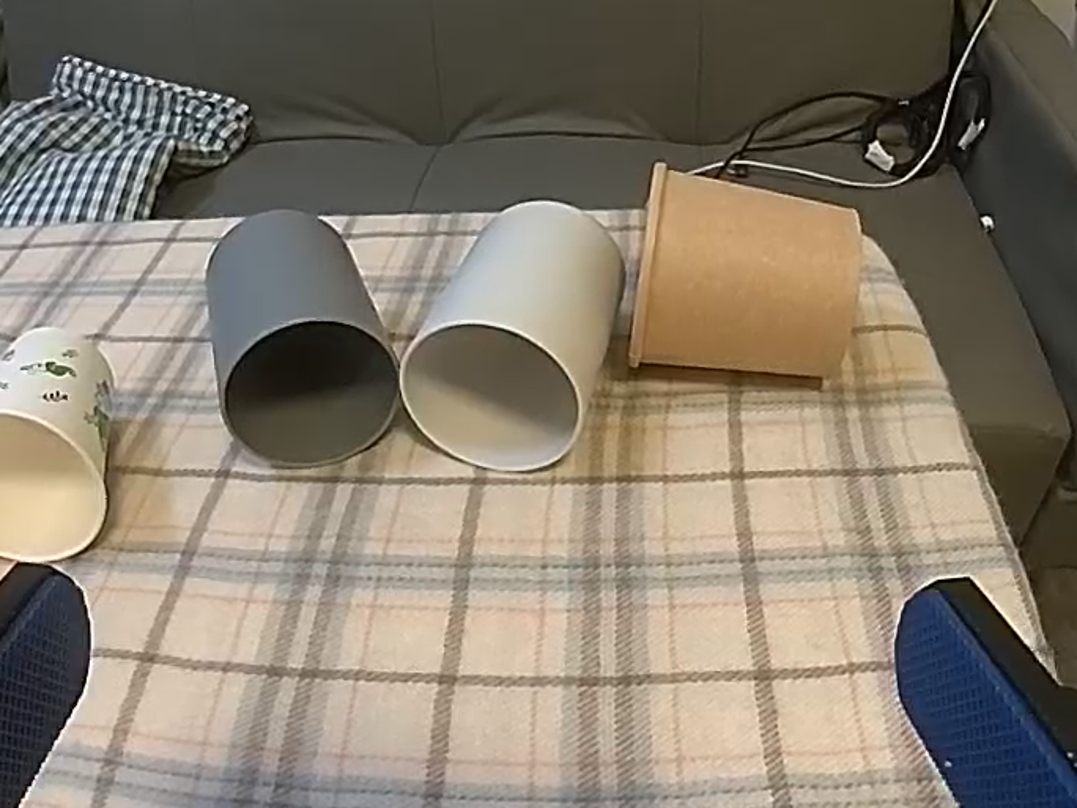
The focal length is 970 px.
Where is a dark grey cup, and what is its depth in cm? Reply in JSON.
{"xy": [309, 385], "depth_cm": 41.3}
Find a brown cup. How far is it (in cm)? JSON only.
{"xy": [747, 279], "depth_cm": 36.9}
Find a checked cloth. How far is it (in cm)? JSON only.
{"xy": [580, 734], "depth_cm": 27.4}
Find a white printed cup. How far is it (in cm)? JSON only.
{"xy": [21, 457], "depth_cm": 33.8}
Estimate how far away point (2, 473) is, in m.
0.340
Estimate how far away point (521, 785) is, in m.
0.261
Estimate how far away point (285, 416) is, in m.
0.397
